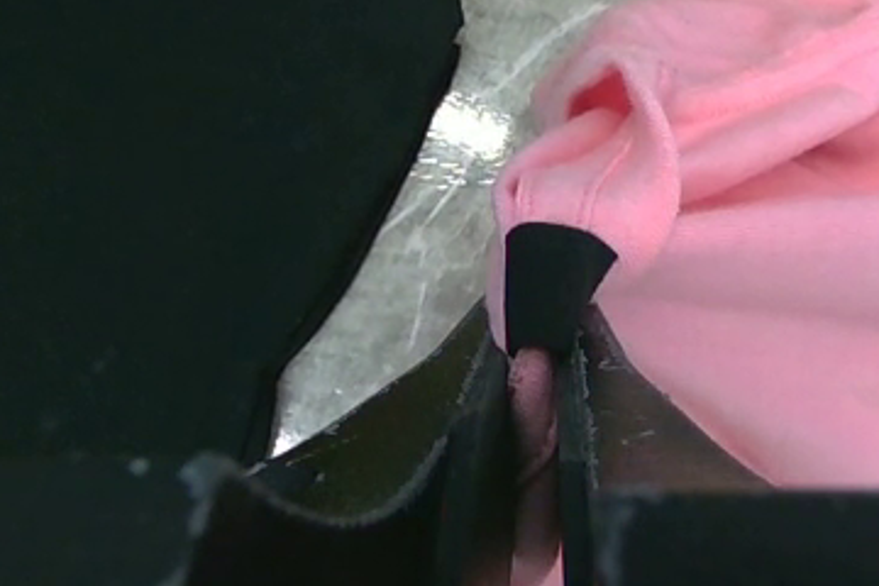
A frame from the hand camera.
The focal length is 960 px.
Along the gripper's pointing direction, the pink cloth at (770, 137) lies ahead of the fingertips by 0.09 meters.
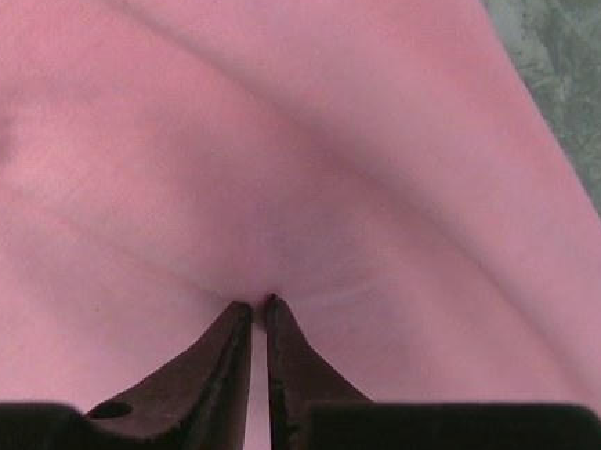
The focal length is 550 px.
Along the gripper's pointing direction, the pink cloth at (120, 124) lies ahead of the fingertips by 0.01 meters.
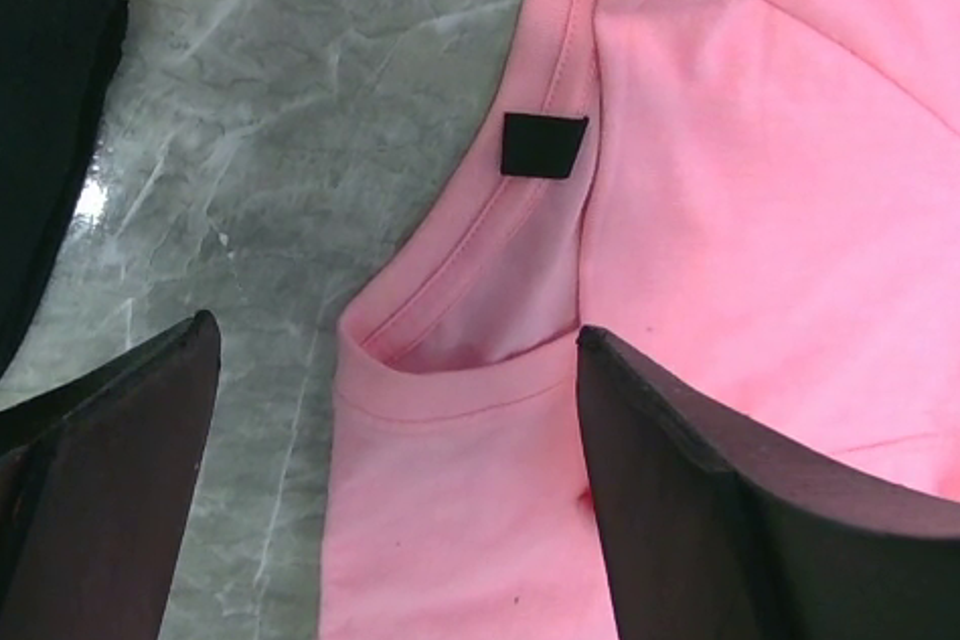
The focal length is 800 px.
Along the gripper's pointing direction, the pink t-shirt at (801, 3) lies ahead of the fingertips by 0.10 meters.
